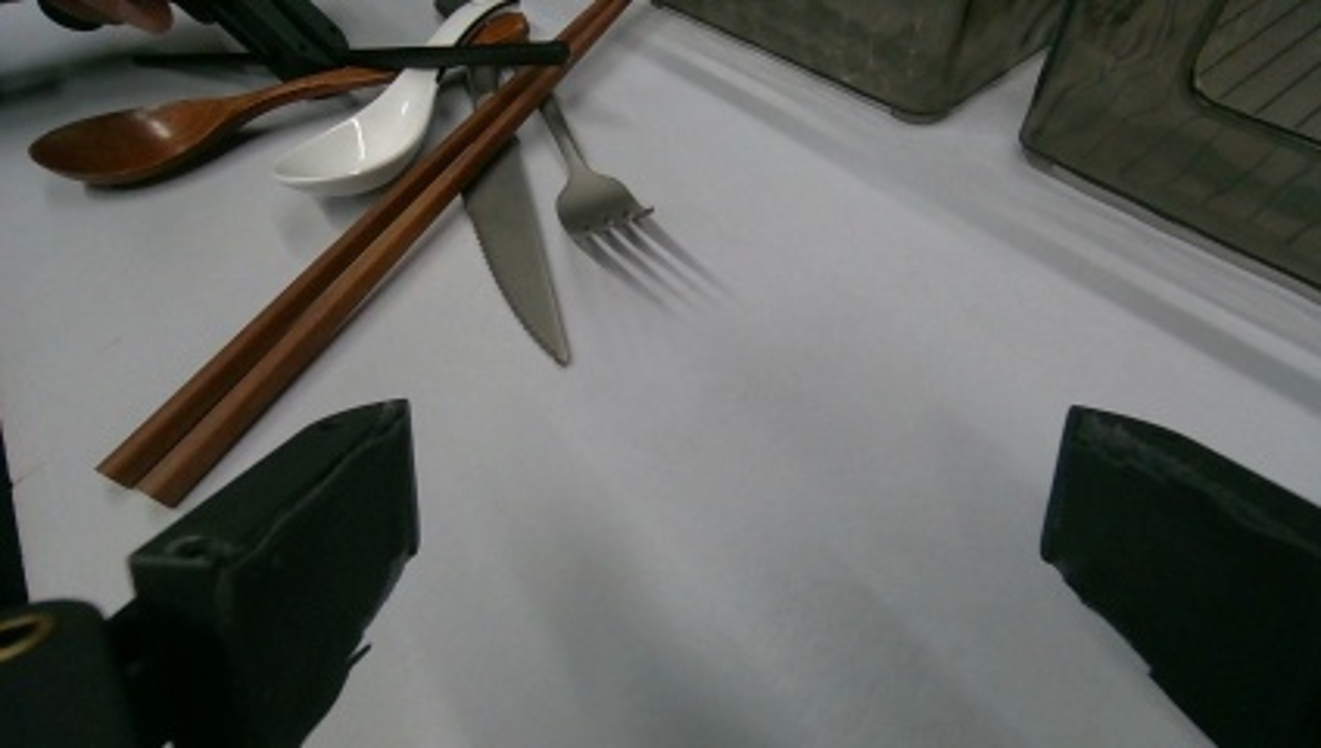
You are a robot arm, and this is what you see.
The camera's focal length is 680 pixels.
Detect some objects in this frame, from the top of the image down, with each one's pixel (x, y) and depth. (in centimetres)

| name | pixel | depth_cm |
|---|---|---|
| gray transparent plastic bin | [1204, 116] | 15.3 |
| white ceramic spoon | [372, 148] | 22.5 |
| brown wooden spoon | [126, 148] | 24.6 |
| silver table knife | [500, 204] | 21.1 |
| silver fork | [590, 204] | 20.6 |
| brown wooden chopstick | [250, 372] | 17.4 |
| brown wooden chopstick | [138, 453] | 16.3 |

